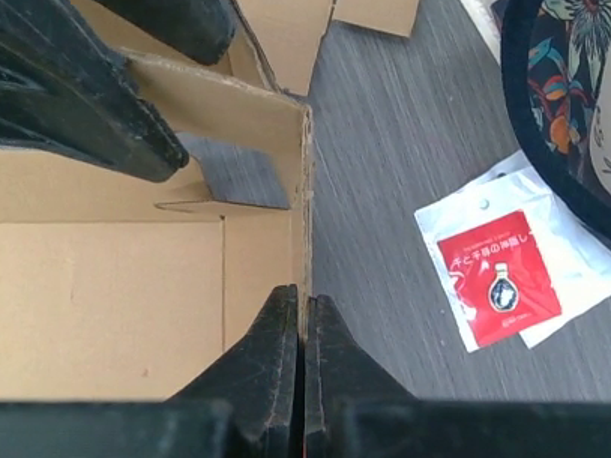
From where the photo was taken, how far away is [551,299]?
411mm

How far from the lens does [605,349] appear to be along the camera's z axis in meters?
0.421

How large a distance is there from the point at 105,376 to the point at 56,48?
0.318 m

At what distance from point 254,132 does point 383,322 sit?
0.282 m

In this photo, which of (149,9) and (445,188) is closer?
(149,9)

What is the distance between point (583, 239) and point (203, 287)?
0.878 feet

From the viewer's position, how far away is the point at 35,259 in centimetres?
38.0

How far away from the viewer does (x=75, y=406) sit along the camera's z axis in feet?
0.115

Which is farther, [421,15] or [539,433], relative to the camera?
[421,15]

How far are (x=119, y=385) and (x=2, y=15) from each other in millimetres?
326

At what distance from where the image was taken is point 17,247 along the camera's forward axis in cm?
38.0

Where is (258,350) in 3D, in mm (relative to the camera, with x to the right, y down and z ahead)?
(-8, 21, 102)

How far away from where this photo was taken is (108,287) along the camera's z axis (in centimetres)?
38.0

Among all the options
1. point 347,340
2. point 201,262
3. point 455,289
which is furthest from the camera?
point 455,289

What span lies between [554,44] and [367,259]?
0.601 ft

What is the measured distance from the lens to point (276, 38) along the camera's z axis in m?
0.409

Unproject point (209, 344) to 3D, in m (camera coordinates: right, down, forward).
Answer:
(-0.061, 0.074, 0.376)

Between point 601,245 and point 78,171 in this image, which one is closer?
point 78,171

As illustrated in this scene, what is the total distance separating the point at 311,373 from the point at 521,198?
359 mm

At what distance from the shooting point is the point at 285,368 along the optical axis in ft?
0.305

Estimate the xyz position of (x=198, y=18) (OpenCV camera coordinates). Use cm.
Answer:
(-2.5, -5.0, 14.0)

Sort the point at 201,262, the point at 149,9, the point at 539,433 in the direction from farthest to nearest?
the point at 201,262 → the point at 149,9 → the point at 539,433

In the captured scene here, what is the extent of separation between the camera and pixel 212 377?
0.292 ft
